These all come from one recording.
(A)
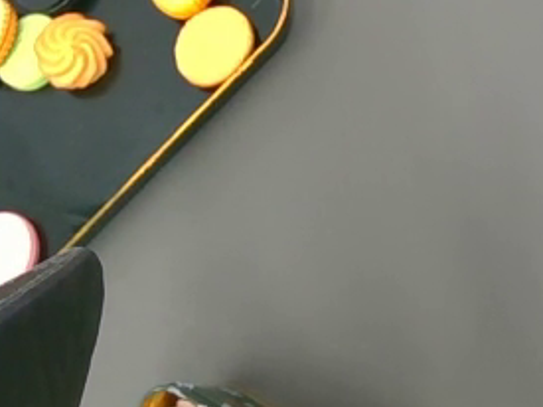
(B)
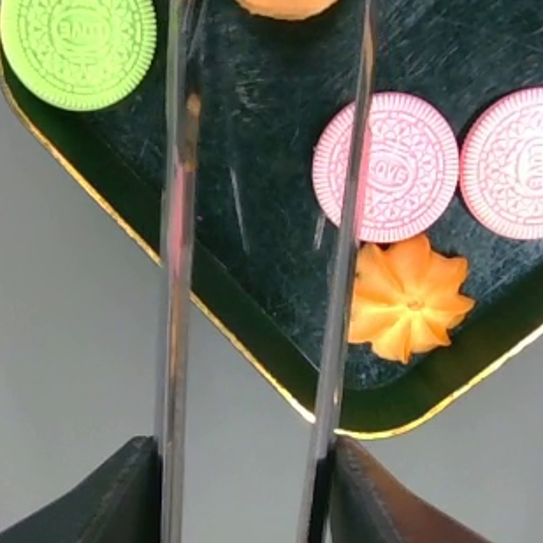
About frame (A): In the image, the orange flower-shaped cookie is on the left.
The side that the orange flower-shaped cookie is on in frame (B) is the right.
